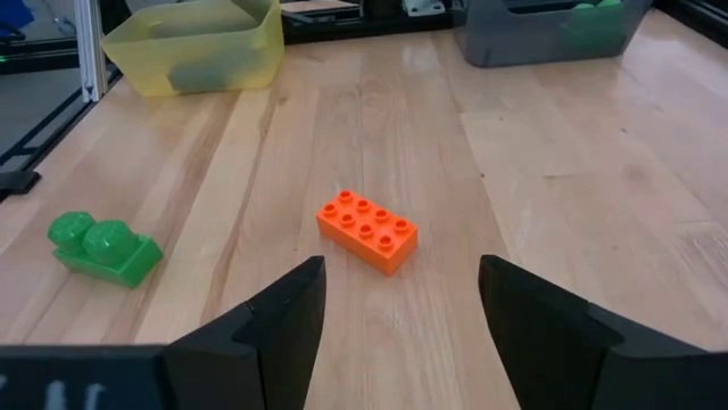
If image x increased to the left instead, would the x of the small green two-stud plastic brick at (102, 251) minus the x of the orange block at (375, 234) be positive or negative?
Positive
If a robot used the orange block at (375, 234)'s position as its estimate of where the small green two-stud plastic brick at (102, 251) is, which way would that estimate be off in the image, right or left?
Right
